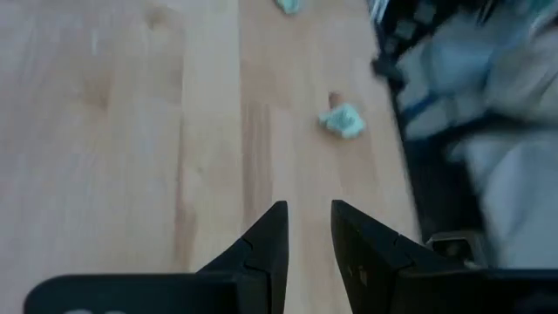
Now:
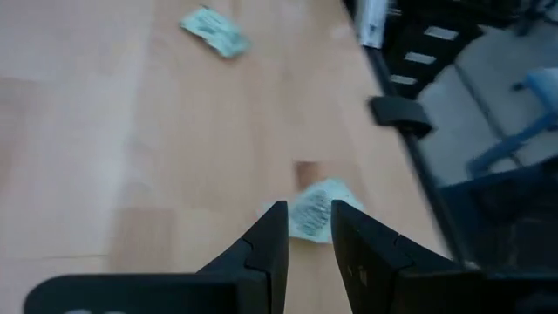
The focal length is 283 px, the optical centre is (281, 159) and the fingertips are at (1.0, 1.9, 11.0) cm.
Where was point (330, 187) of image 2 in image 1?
[348, 109]
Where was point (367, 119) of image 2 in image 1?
[369, 74]
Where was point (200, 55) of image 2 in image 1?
[272, 9]
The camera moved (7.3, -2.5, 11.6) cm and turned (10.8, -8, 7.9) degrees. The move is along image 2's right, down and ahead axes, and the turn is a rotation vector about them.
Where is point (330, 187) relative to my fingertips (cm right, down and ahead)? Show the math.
Match in image 1: (348, 109)
Lens distortion: small
Without the rotation = (348, 109) rotated by (-10.8, 8, -7.9) degrees = (386, 150)
Shift in x = 386 - 330 = 56 px
Pixels from centre = 386 - 281 = 105 px
Depth = (focal length × move right - pixels from centre × move ahead) / shift = (283 × 7.3 - 105 × 11.6) / 56 = (2065.9 - 1218) / 56 = 847.9 / 56 = 15.1 cm
Right of the camera = (x - centre x) × depth / focal length = (330 - 281) × 15.1 / 283 = 2.6 cm
Down from the camera = (y - centre y) × depth / focal length = (187 - 159) × 15.1 / 283 = 1.5 cm
Offset = (right, down, depth) - fingertips = (2.6, 1.5, 15.1) - (1.0, 1.9, 11.0) = (1.6, -0.4, 4.1) cm
Would the fingertips close on that exact spot? no
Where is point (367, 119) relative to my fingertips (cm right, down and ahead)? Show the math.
Match in image 1: (369, 74)
Lens distortion: small
Without the rotation = (369, 74) rotated by (-10.8, 8, -7.9) degrees = (400, 113)
Shift in x = 400 - 367 = 33 px
Pixels from centre = 400 - 281 = 119 px
Depth = (focal length × move right - pixels from centre × move ahead) / shift = (283 × 7.3 - 119 × 11.6) / 33 = (2065.9 - 1380.4) / 33 = 685.5 / 33 = 20.8 cm
Right of the camera = (x - centre x) × depth / focal length = (367 - 281) × 20.8 / 283 = 6.3 cm
Down from the camera = (y - centre y) × depth / focal length = (119 - 159) × 20.8 / 283 = -2.9 cm
Offset = (right, down, depth) - fingertips = (6.3, -2.9, 20.8) - (1.0, 1.9, 11.0) = (5.3, -4.8, 9.8) cm
Would the fingertips close on that exact spot? no
